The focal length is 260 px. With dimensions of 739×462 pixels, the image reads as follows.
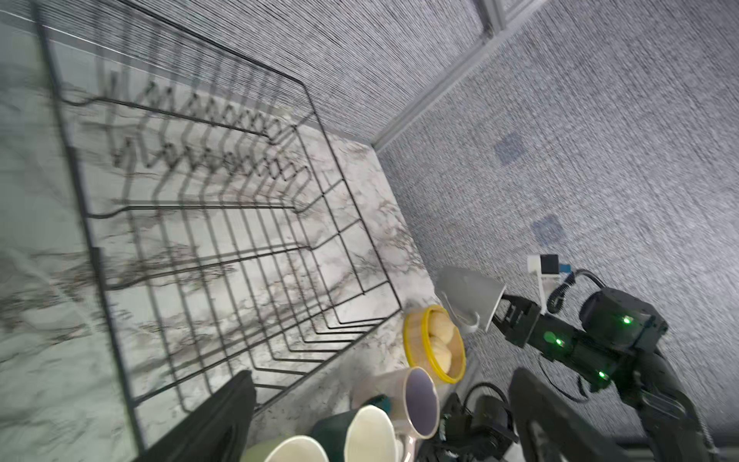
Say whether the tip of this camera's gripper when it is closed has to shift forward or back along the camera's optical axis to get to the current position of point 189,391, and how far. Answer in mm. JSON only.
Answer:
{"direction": "forward", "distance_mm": 185}

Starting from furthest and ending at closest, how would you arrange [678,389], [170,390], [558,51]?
[558,51], [678,389], [170,390]

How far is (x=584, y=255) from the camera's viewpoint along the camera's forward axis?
0.637 metres

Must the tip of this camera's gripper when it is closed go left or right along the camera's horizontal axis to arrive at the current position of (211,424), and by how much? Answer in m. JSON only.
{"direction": "left", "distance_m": 0.046}

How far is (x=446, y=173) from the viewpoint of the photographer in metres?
0.816

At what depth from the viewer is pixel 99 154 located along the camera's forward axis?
0.309 metres

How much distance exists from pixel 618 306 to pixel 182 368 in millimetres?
517

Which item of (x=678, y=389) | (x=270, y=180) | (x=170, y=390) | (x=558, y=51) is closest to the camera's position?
(x=170, y=390)

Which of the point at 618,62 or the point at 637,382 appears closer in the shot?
the point at 637,382

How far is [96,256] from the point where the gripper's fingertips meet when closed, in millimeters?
307

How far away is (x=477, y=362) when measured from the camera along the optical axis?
0.789m

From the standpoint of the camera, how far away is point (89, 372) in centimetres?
23.6

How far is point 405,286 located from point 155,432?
0.525 meters

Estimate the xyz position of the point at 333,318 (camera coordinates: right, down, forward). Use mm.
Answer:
(-79, 141, 468)

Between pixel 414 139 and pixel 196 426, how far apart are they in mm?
891

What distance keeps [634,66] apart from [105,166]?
38.06 inches

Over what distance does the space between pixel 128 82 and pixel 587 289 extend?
0.969 meters

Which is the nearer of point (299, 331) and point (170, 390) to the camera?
point (170, 390)

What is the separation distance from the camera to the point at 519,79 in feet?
2.271

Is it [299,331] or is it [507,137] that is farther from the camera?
[507,137]

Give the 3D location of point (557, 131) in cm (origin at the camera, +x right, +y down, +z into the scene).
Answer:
(45.2, -24.5, 65.2)

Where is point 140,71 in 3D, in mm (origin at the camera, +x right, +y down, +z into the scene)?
(-355, -229, 385)

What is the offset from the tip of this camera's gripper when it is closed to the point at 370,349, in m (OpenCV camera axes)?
(-0.015, 0.157, 0.405)

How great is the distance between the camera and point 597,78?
60.3cm

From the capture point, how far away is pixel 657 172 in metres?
0.556

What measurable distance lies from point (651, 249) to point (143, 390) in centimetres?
90.2

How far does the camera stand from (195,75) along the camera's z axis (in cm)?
45.2
